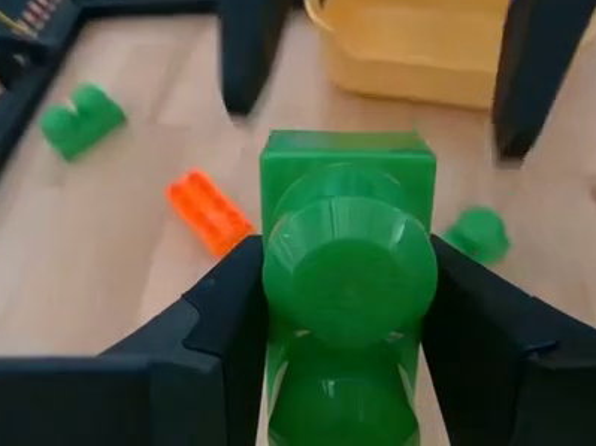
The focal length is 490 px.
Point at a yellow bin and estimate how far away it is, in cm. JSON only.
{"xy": [407, 15], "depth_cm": 45.6}
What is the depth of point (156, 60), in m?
0.475
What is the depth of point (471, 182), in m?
0.348
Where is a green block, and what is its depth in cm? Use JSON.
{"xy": [75, 127], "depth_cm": 39.7}
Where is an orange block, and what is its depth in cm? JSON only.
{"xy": [211, 215], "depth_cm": 33.6}
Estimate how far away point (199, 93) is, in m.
0.440
